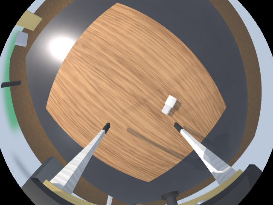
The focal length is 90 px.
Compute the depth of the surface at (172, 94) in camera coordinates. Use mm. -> 155mm
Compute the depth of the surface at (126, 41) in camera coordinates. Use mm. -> 136mm
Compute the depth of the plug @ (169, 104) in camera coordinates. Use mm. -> 145mm
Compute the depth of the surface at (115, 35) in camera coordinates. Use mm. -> 132mm
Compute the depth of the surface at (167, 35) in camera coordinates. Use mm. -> 132mm
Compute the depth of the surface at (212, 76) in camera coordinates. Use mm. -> 147mm
